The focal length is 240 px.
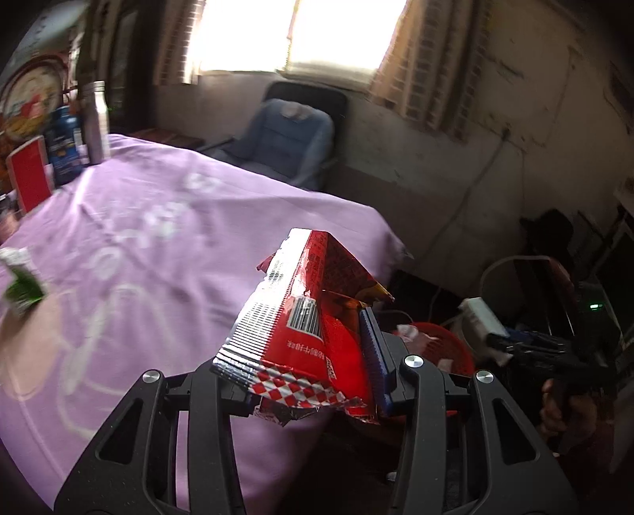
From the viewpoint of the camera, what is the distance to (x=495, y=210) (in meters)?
0.87

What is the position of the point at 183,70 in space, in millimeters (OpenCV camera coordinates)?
(-681, -937, 832)

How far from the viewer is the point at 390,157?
960mm

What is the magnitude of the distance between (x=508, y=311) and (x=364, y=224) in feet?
4.55

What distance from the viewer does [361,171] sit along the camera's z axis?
41.02 inches

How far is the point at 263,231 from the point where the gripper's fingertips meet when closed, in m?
0.18

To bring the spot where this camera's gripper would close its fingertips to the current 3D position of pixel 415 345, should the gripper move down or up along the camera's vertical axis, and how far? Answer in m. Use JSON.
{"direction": "down", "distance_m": 0.156}

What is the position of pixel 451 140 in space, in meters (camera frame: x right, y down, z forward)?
(0.544, -0.467, 0.804)

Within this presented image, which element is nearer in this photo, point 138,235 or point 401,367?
point 401,367

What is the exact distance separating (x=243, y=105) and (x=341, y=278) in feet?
4.20

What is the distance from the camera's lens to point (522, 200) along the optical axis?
782mm

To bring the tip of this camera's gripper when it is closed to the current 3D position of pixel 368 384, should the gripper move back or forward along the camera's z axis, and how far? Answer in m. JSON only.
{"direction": "back", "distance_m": 0.048}

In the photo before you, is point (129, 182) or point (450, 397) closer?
point (450, 397)

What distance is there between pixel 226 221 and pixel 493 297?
1.41 m

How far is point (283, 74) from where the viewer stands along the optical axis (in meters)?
0.88

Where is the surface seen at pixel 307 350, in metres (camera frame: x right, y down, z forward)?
(-0.003, 0.031, 0.075)

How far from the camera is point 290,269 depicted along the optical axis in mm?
110

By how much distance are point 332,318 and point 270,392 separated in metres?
0.05

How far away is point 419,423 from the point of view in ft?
0.16

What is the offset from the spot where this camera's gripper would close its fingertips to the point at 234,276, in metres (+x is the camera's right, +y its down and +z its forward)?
(-0.082, -0.013, 0.102)

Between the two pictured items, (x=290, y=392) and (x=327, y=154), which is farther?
(x=327, y=154)

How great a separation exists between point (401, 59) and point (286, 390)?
0.93 meters

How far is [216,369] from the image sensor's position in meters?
0.07

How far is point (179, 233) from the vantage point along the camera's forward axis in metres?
0.26

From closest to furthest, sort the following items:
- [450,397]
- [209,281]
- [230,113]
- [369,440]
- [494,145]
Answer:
[450,397] < [209,281] < [369,440] < [494,145] < [230,113]

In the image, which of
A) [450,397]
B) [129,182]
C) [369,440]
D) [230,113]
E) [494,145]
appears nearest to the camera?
[450,397]

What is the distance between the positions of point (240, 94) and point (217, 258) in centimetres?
118.2
